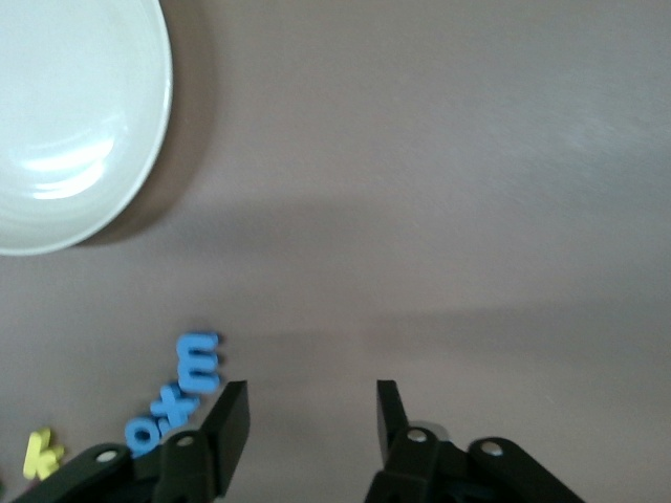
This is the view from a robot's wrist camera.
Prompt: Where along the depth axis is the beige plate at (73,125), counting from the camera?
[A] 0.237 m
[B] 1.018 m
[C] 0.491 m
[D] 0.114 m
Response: A

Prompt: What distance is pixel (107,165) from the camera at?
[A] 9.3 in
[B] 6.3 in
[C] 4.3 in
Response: A

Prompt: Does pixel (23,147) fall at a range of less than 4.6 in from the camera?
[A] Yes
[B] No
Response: B

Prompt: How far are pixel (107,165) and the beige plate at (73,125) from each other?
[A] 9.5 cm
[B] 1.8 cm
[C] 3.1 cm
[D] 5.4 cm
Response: C

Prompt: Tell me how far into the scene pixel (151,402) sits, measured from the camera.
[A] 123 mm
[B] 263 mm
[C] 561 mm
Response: B

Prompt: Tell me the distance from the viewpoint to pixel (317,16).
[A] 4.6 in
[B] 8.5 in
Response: B

